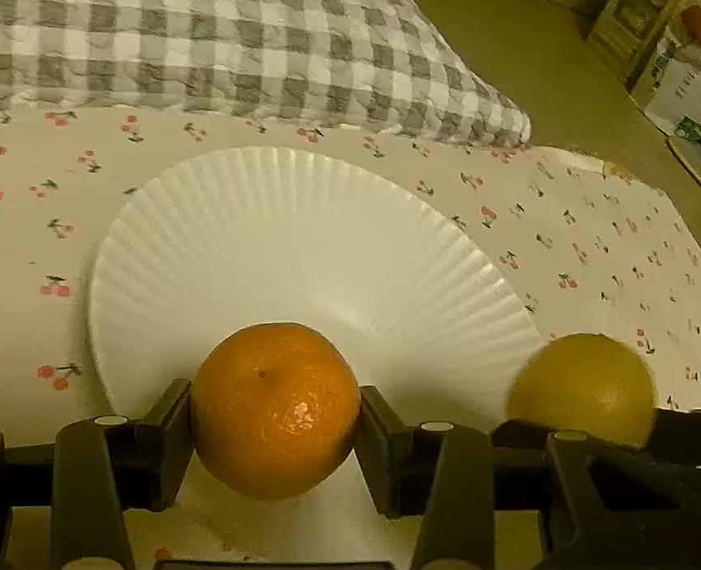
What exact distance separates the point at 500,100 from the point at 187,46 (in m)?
0.24

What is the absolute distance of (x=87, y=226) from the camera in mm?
271

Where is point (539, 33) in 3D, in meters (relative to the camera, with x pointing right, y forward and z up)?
(0.611, 1.734, 0.772)

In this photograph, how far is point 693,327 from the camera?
0.40 metres

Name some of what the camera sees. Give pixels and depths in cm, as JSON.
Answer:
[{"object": "white ribbed paper plate", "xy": [291, 230], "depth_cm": 28.1}, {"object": "grey checked pillow", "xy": [79, 24], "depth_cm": 29.5}, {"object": "pear", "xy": [581, 389], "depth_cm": 16.8}, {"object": "orange tangerine", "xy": [275, 408], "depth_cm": 12.8}]

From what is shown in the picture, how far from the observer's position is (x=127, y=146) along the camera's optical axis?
305 mm

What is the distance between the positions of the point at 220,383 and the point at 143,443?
29mm

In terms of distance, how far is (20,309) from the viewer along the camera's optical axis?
23.2 centimetres

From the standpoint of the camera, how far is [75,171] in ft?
0.94

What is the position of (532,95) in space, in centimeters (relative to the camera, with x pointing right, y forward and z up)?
(45.7, 140.2, 45.7)

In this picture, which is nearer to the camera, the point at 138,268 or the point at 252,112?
the point at 138,268

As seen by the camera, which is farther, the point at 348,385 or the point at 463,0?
the point at 463,0

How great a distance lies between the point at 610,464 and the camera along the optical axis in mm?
89

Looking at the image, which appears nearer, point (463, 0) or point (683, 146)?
point (683, 146)

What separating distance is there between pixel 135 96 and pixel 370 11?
0.17 meters

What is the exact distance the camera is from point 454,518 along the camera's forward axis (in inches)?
2.99

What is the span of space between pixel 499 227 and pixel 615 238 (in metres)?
0.11

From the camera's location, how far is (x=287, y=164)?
0.28 metres
